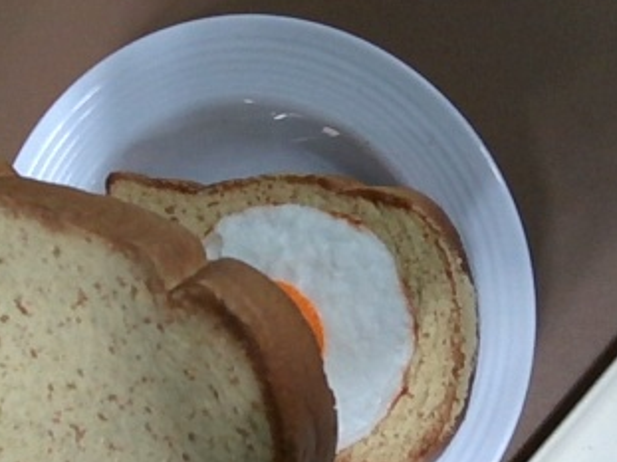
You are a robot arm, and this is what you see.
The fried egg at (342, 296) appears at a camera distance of 26 cm.
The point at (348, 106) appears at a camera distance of 28 cm.
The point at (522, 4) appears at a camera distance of 29 cm.
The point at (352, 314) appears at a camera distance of 26 cm.
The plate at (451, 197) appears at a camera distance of 27 cm.
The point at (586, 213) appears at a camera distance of 28 cm.
